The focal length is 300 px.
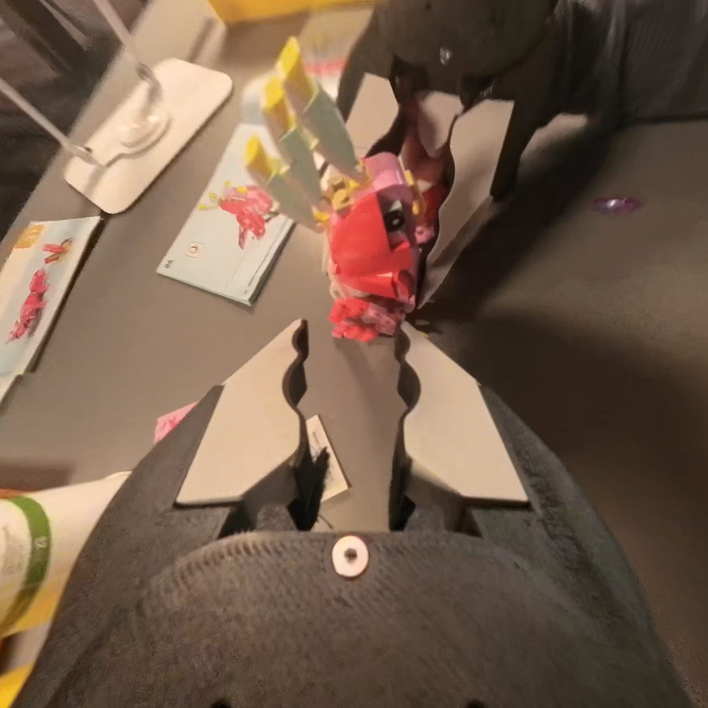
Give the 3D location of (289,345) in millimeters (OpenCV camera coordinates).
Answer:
(-25, -3, 113)

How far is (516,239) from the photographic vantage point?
0.224 meters

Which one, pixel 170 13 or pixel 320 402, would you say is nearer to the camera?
pixel 320 402

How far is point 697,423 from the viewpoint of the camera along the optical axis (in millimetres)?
167

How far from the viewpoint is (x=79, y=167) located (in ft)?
1.302

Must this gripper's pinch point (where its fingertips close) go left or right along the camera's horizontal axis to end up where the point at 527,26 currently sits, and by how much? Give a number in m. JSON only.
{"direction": "right", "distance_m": 0.076}

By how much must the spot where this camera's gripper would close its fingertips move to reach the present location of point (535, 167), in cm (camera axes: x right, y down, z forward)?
(14.4, -13.3, 8.4)

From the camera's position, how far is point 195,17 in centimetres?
44.2

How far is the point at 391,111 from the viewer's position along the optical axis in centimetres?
15.2

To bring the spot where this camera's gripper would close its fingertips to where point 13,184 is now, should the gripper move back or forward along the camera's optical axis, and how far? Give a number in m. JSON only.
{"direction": "forward", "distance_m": 1.675}

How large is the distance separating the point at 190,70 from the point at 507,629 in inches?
23.68

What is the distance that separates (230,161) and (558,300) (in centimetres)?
35.0

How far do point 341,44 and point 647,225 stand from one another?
369 millimetres

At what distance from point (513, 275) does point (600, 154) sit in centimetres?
11.9

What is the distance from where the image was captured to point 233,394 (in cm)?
9.0

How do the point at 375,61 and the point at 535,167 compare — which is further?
the point at 535,167

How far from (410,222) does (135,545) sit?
0.133 m

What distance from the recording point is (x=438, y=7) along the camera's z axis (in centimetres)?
13.8

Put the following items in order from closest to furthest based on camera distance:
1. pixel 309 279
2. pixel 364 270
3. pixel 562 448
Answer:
1. pixel 364 270
2. pixel 562 448
3. pixel 309 279

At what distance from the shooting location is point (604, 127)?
0.228m

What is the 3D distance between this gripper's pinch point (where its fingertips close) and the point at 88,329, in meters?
0.317

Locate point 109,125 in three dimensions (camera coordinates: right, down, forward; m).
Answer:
(-0.337, -0.315, 0.409)

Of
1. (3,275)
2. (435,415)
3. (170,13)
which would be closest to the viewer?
(435,415)

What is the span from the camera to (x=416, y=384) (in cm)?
9.7

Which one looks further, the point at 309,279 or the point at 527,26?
the point at 309,279

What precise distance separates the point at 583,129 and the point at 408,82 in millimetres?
177

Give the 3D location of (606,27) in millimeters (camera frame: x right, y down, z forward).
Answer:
(144, -187, 170)
